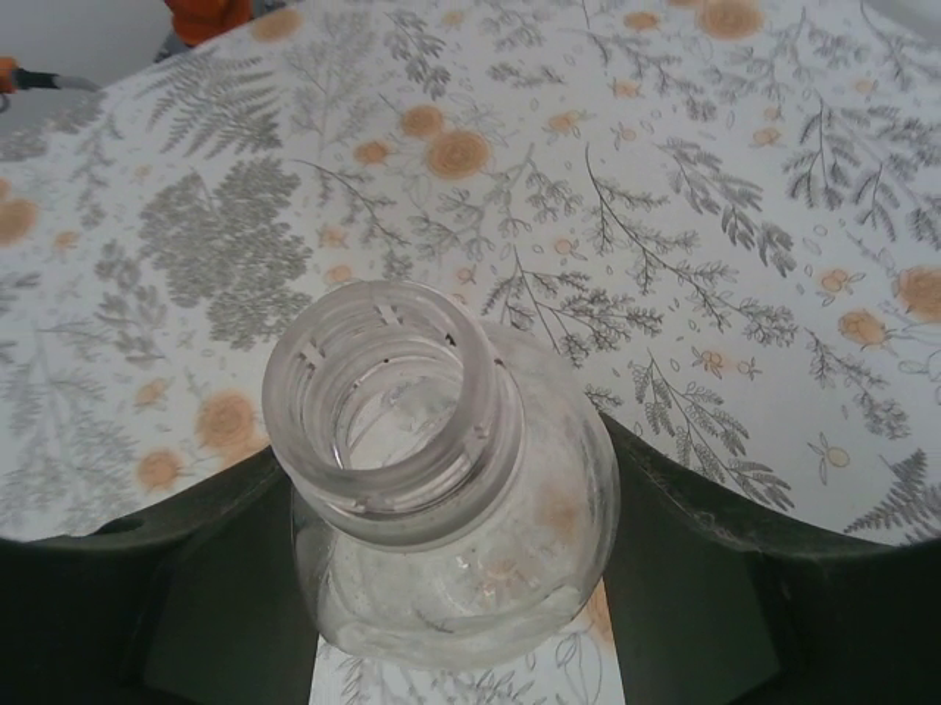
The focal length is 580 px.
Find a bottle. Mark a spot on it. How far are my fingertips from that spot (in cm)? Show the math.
Where the fingertips would meet: at (466, 424), depth ≈ 14.9 cm
Bottle: at (443, 447), depth ≈ 9.4 cm
Forward = object depth − fingertip depth = 9.4 − 14.9 = -5.5 cm
Right of the fingertips ≈ -0.3 cm
Down from the fingertips ≈ -0.3 cm
Total distance = √(forward² + right² + down²) = √((-5.5)² + (-0.3)² + (-0.3)²) = 5.5 cm
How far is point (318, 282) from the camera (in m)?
0.324
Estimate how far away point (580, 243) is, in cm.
31.0
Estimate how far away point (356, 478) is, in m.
0.094
